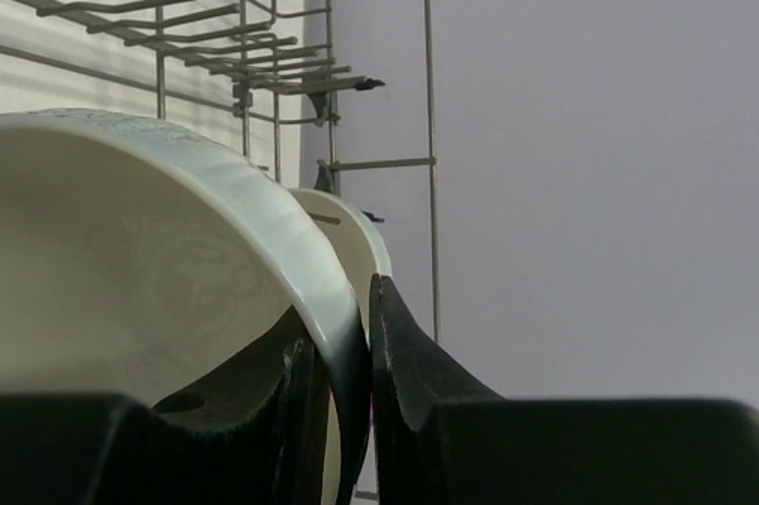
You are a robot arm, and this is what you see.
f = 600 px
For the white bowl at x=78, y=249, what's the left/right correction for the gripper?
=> 7.4 centimeters left.
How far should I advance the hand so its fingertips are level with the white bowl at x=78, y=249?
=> 1.4 centimeters.
